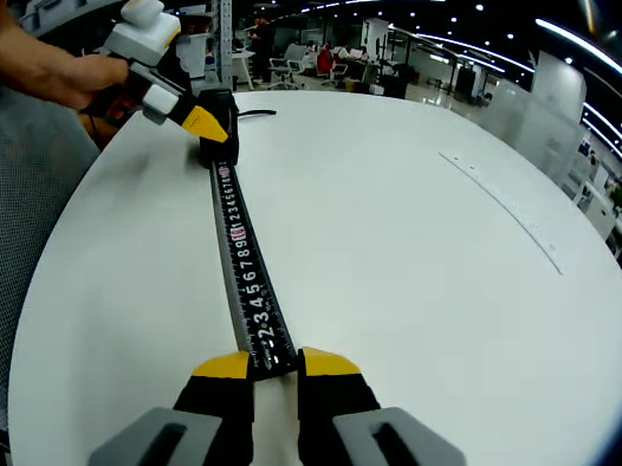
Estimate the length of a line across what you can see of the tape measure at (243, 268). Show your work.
Physical span: about 2.8 cm
Edge pixels: (225, 275), (264, 262)
Span in the image = sqrt((264 - 225)^2 + (275 - 262)^2) = 41 px
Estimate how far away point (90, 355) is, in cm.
11.4
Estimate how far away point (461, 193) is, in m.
0.272
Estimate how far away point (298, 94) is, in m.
0.604
